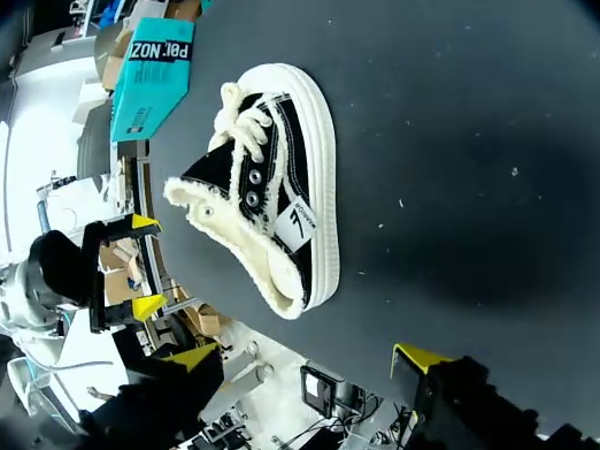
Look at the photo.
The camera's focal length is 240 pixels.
sensor-to-spot at pixel 407,63 distance: 15 centimeters.
lens-to-spot at pixel 461,344 distance: 15 centimeters.
the spot at pixel 299,139 observed depth: 20 centimeters.
distance from camera to the spot at pixel 335,50: 19 centimeters.
